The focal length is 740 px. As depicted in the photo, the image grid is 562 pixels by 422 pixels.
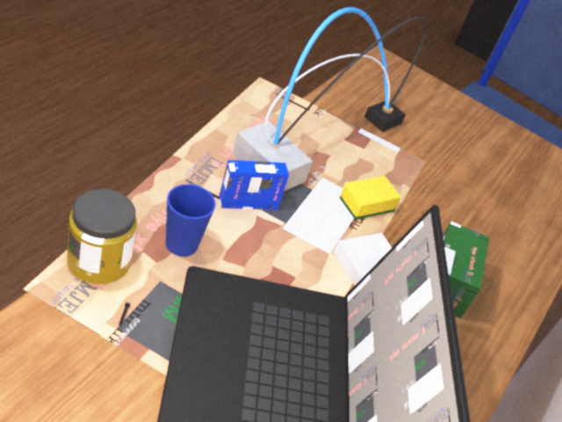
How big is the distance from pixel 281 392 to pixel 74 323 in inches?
11.20

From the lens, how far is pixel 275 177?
3.804 ft

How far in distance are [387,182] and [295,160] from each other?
16.8 cm

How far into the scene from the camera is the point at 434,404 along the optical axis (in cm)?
79.2

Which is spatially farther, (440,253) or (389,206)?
(389,206)

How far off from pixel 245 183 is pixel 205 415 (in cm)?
38.5

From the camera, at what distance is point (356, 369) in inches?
38.48

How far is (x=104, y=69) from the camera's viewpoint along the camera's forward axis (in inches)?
113.20

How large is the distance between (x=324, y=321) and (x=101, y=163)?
5.321 feet

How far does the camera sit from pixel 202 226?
41.37 inches

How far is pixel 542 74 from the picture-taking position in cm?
241.6

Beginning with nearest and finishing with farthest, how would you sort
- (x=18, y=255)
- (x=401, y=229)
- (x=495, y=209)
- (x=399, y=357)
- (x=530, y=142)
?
(x=399, y=357) → (x=401, y=229) → (x=495, y=209) → (x=530, y=142) → (x=18, y=255)

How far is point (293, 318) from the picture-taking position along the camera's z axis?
104.7cm

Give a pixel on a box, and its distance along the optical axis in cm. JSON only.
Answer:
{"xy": [464, 264], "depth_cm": 112.2}

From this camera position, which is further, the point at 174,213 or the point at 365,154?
the point at 365,154

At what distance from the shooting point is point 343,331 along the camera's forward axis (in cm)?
105.4

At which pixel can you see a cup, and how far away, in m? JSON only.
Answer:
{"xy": [186, 228], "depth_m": 1.042}

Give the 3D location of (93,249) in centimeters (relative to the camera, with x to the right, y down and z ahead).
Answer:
(-24.4, 5.0, 96.7)

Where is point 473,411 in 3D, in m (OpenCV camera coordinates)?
(0.266, 0.277, 1.024)
